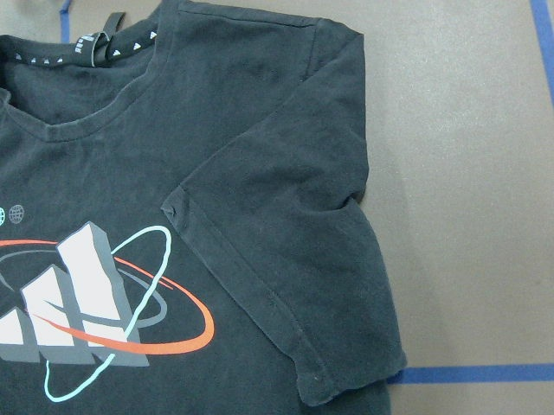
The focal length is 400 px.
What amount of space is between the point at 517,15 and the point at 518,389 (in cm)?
24.9

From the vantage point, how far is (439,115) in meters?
0.281

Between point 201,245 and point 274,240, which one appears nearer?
point 274,240

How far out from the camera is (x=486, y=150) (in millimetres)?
269

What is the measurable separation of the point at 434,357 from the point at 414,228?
8.3 cm

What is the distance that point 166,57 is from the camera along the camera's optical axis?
346 millimetres

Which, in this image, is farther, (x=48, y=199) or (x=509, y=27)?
(x=48, y=199)

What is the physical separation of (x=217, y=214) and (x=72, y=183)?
14.5 cm

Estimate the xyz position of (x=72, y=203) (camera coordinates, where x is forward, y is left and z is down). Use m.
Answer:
(0.346, 0.178, -0.002)

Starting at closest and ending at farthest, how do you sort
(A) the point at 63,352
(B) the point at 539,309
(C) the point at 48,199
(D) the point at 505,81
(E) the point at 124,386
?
1. (B) the point at 539,309
2. (D) the point at 505,81
3. (E) the point at 124,386
4. (A) the point at 63,352
5. (C) the point at 48,199

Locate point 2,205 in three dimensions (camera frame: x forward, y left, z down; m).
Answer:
(0.367, 0.254, -0.001)

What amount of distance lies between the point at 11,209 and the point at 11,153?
0.176ft

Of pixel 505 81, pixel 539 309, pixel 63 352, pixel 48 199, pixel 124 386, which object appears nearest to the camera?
pixel 539 309

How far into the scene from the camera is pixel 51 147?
36.0 centimetres

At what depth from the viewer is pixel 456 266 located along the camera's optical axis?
0.259 metres

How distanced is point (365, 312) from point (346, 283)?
0.021 meters

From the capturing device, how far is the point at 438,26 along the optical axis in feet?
0.962

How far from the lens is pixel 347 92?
0.288 m

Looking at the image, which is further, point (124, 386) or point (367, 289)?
point (124, 386)

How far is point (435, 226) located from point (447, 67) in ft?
0.377

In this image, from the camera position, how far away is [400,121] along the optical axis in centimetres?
28.7

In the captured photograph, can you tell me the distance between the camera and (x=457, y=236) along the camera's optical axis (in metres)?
0.263

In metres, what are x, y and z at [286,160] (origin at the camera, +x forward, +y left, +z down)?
(0.285, -0.006, -0.033)
